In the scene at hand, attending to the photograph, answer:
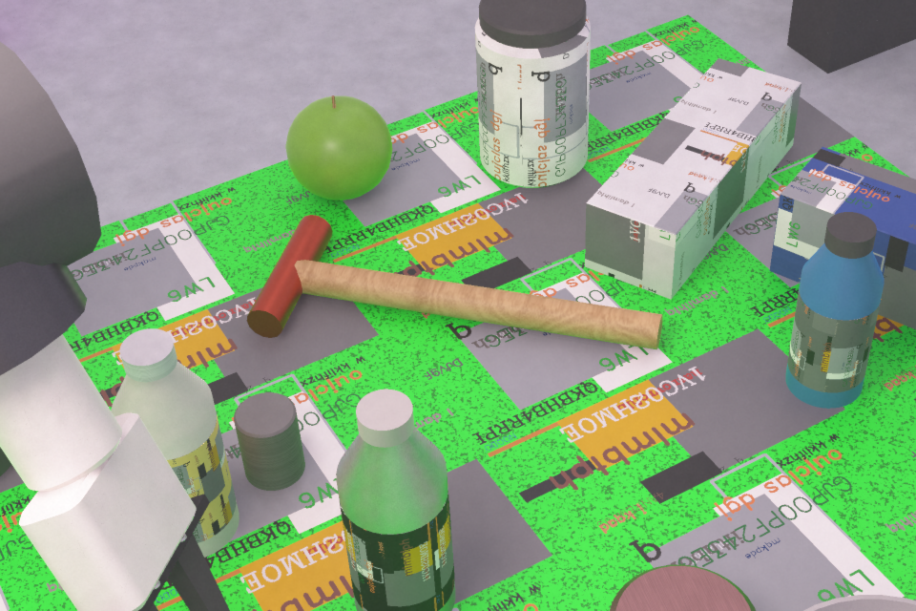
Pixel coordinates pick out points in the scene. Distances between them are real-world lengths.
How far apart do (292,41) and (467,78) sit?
370 millimetres

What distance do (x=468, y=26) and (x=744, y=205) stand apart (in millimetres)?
1763

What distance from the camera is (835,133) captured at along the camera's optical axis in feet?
3.92

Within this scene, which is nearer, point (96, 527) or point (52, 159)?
point (52, 159)

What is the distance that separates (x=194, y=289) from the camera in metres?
1.09

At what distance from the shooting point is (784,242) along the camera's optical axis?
1047 mm

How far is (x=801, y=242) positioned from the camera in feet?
3.40

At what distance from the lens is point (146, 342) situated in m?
0.82

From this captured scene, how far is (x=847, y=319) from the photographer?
0.91m

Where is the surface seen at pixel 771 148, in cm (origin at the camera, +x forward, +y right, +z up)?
(113.6, 24.6, 12.3)

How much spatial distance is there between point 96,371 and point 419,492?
348 mm

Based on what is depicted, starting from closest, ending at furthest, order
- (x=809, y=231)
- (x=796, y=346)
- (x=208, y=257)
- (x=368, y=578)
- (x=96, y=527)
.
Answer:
(x=96, y=527), (x=368, y=578), (x=796, y=346), (x=809, y=231), (x=208, y=257)

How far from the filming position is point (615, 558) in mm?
885

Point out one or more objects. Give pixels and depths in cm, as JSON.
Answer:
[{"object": "jar", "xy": [532, 90], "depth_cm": 108.8}]

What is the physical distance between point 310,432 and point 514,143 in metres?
0.30

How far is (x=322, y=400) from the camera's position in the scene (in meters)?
0.99

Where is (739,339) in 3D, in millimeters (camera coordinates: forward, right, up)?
(1021, 199, -24)
